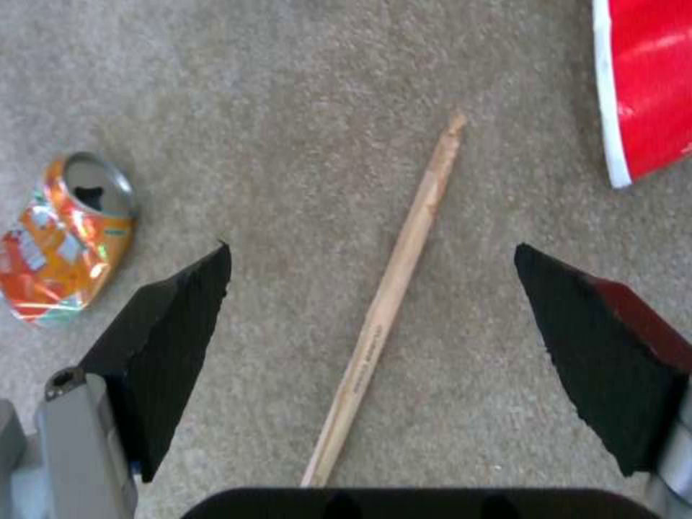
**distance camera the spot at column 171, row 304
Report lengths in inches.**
about 3.5 inches

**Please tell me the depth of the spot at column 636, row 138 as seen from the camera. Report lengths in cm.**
about 14.9 centimetres

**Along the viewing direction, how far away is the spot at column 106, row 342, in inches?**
about 3.1 inches

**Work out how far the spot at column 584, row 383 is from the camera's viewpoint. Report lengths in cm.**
about 9.1 centimetres

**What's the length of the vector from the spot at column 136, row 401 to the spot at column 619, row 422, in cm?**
about 10.8 centimetres

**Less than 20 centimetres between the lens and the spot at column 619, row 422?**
yes

